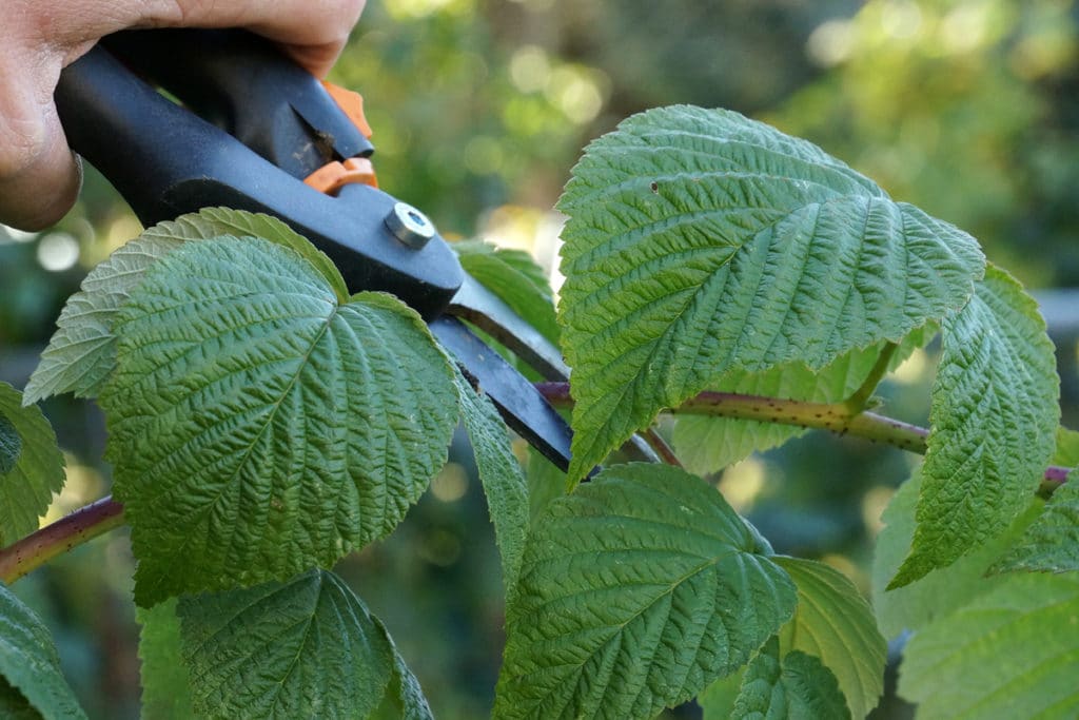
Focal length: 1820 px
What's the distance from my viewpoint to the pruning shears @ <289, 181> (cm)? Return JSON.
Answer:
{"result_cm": 39.4}
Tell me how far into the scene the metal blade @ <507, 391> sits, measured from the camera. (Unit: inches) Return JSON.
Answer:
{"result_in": 15.0}
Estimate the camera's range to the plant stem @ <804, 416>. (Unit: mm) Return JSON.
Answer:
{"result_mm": 390}
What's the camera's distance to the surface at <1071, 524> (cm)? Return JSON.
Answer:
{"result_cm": 34.1}
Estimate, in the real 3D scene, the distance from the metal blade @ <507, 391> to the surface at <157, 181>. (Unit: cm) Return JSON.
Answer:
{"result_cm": 8.8}
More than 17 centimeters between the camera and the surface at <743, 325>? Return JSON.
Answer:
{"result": true}
